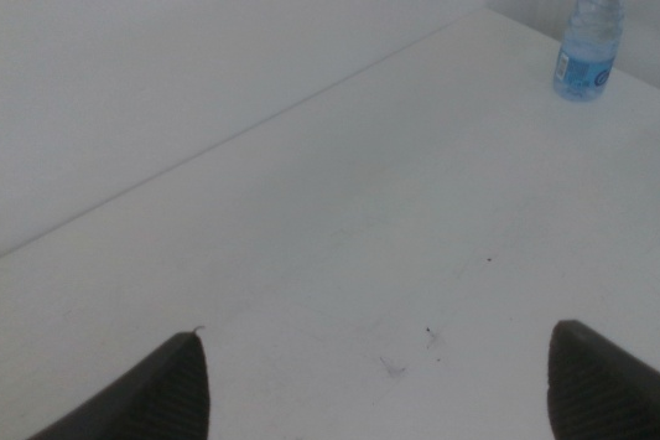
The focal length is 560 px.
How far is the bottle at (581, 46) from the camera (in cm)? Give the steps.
True span ≈ 6.2 cm
Edges: (563, 41), (615, 56)
Span in the image = √((615 - 563)² + (56 - 41)²) = 54 px
Distance = focal length × true span / span in the image = 560 × 6.2 / 54 = 64.3 cm
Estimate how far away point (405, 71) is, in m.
0.765
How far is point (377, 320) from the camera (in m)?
0.516
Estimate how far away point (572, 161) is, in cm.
63.0
